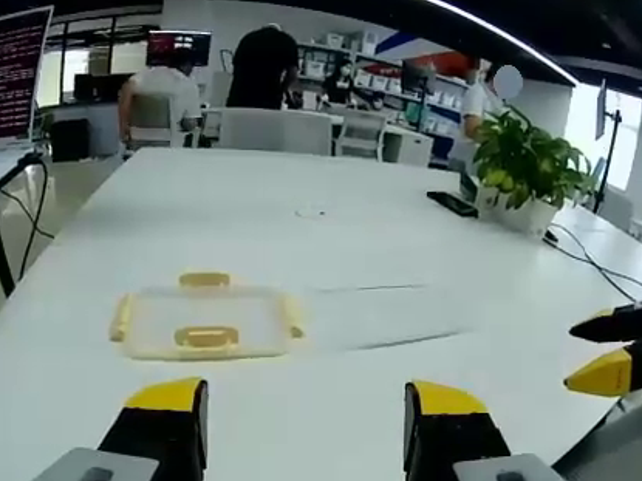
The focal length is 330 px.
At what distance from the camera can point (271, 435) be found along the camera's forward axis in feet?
0.741

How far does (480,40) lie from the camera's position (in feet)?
16.328

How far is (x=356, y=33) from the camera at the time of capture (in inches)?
201.73

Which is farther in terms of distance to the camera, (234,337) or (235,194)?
(235,194)

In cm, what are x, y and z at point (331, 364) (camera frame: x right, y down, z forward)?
(1.1, 12.3, 31.0)

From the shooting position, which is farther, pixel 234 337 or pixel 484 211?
pixel 484 211

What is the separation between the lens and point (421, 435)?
75 millimetres

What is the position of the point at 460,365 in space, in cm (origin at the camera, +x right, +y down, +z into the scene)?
(15.8, 14.1, 32.7)

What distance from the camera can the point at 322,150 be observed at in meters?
1.297

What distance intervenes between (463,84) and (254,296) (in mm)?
6341

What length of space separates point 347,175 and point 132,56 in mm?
5452

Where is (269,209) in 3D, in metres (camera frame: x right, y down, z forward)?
(-0.103, -0.062, 0.653)

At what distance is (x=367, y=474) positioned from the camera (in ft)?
0.670

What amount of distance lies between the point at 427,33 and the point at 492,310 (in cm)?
650.5

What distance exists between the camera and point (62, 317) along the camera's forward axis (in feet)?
0.902

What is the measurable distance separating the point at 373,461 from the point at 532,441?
6.71 inches

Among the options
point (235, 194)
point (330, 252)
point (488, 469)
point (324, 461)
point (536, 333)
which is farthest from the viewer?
point (235, 194)

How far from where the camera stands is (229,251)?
475 mm

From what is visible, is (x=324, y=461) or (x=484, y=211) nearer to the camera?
(x=324, y=461)

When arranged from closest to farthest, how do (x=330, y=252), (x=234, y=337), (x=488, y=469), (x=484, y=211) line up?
(x=488, y=469) < (x=234, y=337) < (x=330, y=252) < (x=484, y=211)

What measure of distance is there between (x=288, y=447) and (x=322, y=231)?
1.370ft

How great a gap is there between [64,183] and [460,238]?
3.787 m

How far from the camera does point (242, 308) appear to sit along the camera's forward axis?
0.362 meters
